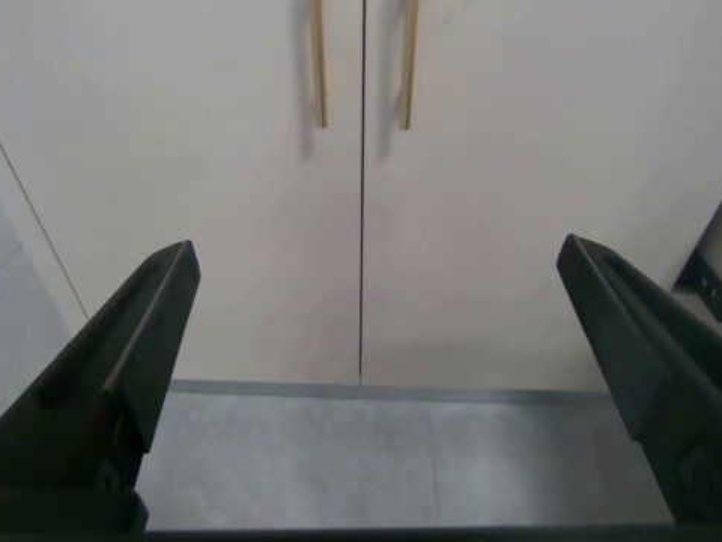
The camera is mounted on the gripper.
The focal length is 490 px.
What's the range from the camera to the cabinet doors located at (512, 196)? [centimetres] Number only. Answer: 55.4
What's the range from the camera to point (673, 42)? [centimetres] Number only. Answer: 45.1
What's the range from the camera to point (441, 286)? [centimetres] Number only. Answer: 64.3
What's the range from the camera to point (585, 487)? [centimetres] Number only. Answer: 78.0
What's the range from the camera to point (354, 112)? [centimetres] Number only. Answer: 49.0
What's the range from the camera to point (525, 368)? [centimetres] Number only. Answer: 75.2
